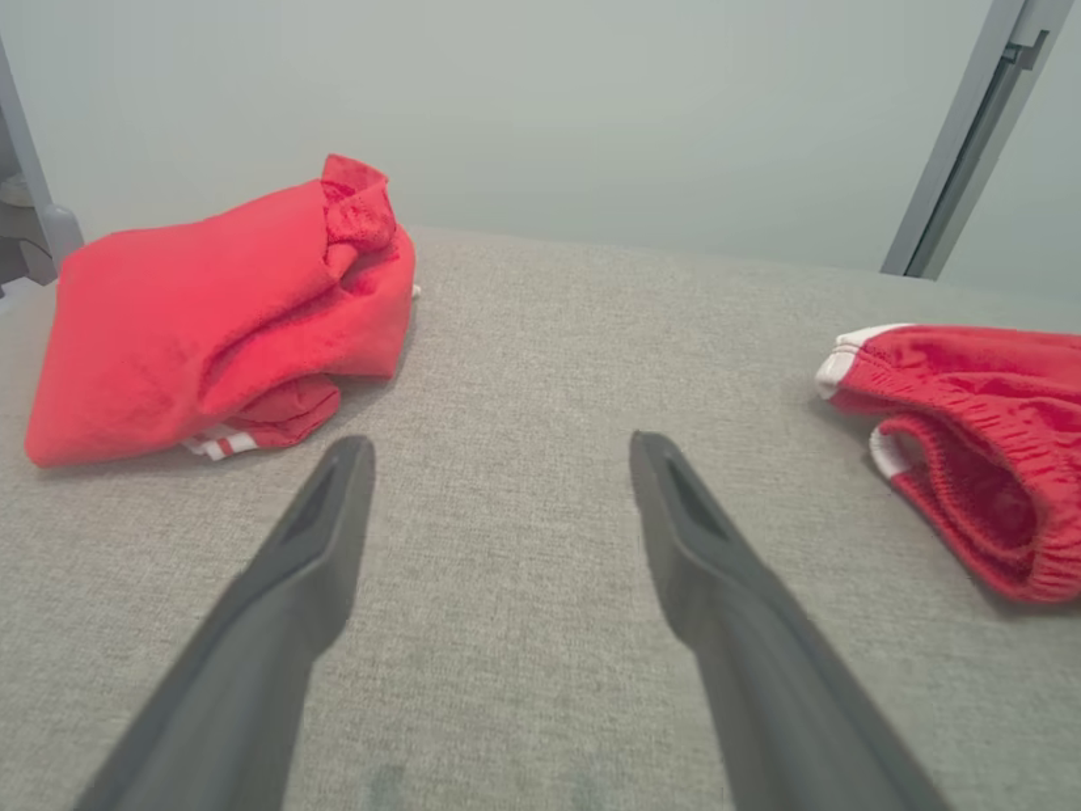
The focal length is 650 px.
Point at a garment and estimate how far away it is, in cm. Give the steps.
Location: (226, 308)
Edges: (35, 398), (413, 263)
Size in pixels = sqrt((413 - 35)^2 + (398 - 263)^2) = 401 px
True size: about 15.0 cm
Distance from the camera = focal length * true size / size in pixels = 650 * 15.0 / 401 = 24.3 cm
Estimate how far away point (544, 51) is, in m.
0.609
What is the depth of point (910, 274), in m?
0.710
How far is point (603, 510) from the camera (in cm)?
22.2
